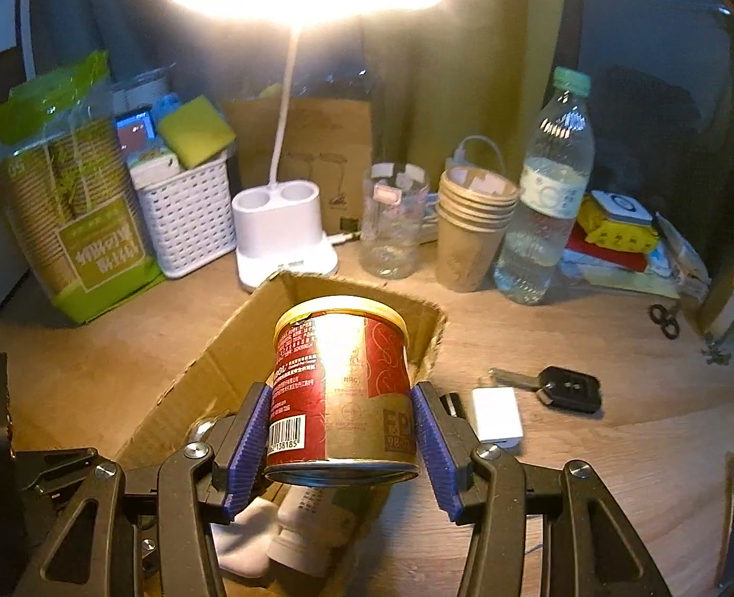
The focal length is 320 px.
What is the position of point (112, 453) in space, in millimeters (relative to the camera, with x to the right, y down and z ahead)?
(-197, 123, 174)

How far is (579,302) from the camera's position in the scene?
1.064ft

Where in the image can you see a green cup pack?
(67,207)

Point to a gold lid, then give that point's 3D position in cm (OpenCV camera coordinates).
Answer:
[342,305], at (-0.9, 0.2, 11.6)

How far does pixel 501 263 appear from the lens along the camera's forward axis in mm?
318

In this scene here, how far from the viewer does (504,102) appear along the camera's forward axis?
33.5cm

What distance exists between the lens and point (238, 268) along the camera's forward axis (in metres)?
0.335

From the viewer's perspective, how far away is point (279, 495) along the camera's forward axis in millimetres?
176

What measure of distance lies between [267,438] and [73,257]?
0.289 meters

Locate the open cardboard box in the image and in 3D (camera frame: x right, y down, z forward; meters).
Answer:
[220,359], at (-0.093, 0.039, 0.190)

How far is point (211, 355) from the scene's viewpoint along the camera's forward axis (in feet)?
0.598

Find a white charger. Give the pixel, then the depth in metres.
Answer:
(499,415), 0.207 metres

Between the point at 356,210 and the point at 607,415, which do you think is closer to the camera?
the point at 607,415

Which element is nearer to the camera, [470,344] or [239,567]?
[239,567]

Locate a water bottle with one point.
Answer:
(546, 196)

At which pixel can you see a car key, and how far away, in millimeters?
(564,388), 226 millimeters

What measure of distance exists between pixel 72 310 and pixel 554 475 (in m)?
0.400

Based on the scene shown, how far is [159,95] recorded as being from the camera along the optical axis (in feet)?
1.099

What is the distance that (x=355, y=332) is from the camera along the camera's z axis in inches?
4.33

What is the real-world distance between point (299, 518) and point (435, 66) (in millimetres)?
464

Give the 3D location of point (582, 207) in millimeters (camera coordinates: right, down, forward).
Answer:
(303, -126, 368)

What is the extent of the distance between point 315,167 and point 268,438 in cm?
30.0

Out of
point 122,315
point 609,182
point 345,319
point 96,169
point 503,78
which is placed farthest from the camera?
point 609,182
